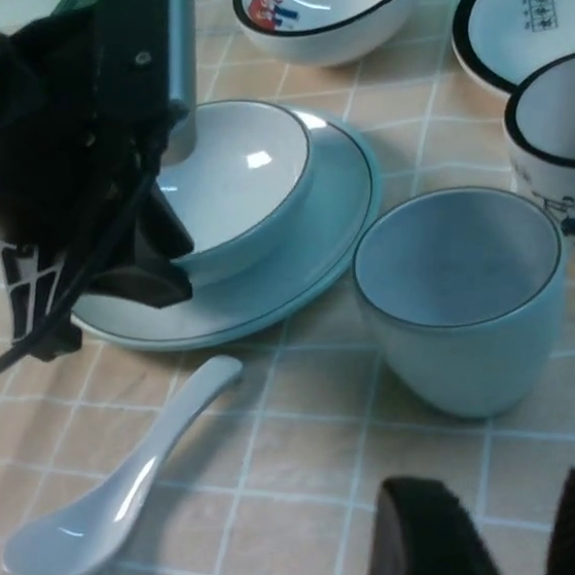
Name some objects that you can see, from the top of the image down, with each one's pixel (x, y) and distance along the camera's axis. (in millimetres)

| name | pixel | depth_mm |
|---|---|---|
| white bowl | [246, 178] | 471 |
| white plate | [343, 200] | 468 |
| white cup | [461, 291] | 373 |

